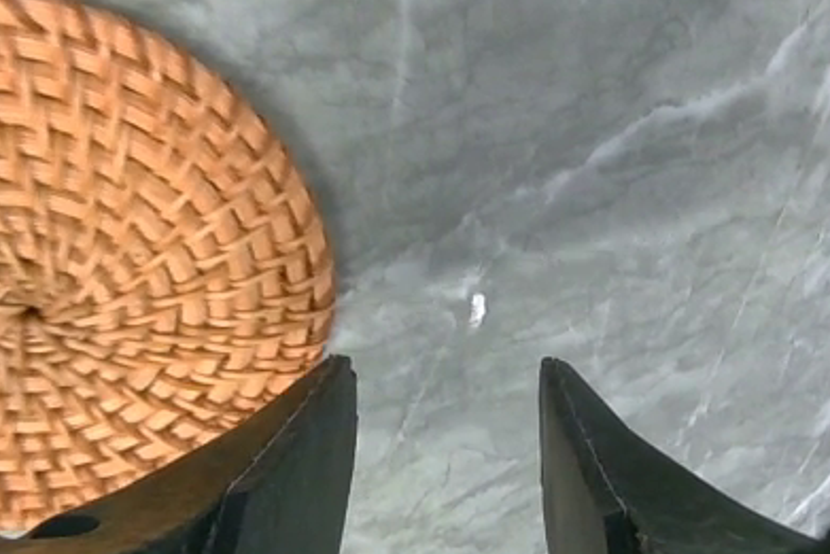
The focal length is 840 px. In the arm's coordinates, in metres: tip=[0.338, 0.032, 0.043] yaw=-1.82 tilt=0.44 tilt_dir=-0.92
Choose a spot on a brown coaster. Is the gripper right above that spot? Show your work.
Brown coaster: at (56, 255)
Spot straight below the gripper: (410, 293)
Error right in the picture ≈ -0.062 m
Error up in the picture ≈ 0.022 m
Picture right, in the arm's axes = (cos(yaw), sin(yaw)) = (cos(-1.82), sin(-1.82)) = (-0.247, -0.969)
Picture up, in the arm's axes = (-sin(yaw), cos(yaw)) = (0.969, -0.247)
Move = error right · picture right + error up · picture up = -0.062 · (-0.247, -0.969) + 0.022 · (0.969, -0.247) = (0.037, 0.055) m
Target = tip + move = (0.338, 0.032) + (0.037, 0.055) = (0.375, 0.087) m
Distance to move = √(0.037² + 0.055²) = 0.066 m
Lined up (within 0.02 m)? 0.066 ≥ 0.02, so no
